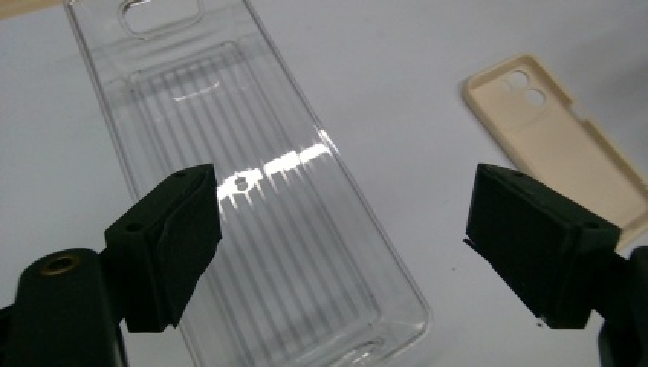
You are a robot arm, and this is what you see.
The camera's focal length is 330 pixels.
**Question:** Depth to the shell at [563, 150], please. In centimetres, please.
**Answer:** 27.4 centimetres.

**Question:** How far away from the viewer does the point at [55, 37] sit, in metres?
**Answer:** 0.264 metres.

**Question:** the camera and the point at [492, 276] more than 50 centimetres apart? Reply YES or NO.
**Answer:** NO.

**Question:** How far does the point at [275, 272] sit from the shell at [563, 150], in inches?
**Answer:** 10.0 inches.

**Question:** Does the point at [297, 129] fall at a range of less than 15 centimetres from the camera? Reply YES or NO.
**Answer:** NO.

